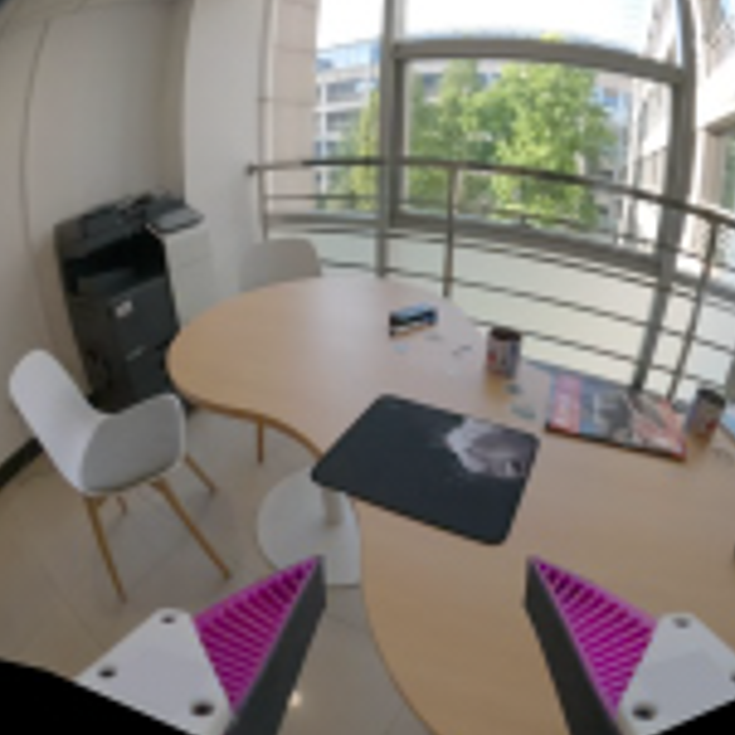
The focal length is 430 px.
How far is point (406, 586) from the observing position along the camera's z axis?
443mm

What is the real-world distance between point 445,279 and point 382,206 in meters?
0.555

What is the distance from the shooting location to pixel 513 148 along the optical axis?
181.6cm

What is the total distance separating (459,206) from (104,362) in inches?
77.58

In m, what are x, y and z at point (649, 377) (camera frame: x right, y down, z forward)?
(1.466, 0.021, 1.882)

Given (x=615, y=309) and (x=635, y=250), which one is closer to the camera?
(x=635, y=250)

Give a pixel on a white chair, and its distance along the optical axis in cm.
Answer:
(104, 435), 121.3 cm

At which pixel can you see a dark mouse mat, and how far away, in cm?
(406, 469), 61.7 cm

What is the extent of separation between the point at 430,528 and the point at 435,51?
2217 mm

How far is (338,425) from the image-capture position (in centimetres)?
72.1

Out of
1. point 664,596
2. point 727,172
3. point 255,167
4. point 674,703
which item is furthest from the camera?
point 255,167

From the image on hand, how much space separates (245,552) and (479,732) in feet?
4.081

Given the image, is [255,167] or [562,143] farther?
[255,167]

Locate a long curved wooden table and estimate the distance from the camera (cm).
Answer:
(630, 528), 47.8 cm

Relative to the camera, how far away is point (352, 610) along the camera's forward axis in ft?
3.702

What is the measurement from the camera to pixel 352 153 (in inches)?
90.76

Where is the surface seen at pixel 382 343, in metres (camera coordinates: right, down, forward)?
(0.033, -0.058, 0.997)

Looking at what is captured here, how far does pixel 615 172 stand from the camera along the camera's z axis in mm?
1613

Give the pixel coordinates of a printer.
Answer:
[114,284]

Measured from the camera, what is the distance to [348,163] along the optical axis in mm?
2244

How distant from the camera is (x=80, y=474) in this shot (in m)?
1.042
